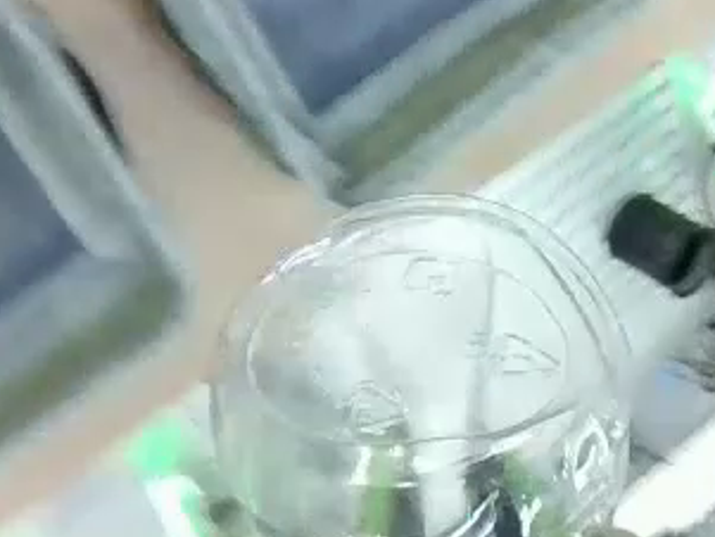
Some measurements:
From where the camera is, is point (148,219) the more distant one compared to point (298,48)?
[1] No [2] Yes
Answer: 1
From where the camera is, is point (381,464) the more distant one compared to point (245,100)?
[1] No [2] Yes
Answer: 1
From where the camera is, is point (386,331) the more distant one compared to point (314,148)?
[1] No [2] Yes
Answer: 1
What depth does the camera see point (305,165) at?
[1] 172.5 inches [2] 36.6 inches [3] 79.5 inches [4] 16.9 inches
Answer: 4
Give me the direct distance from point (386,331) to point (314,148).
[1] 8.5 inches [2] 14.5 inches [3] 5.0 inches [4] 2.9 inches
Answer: 2
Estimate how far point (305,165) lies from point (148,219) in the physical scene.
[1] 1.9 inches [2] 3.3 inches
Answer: 2
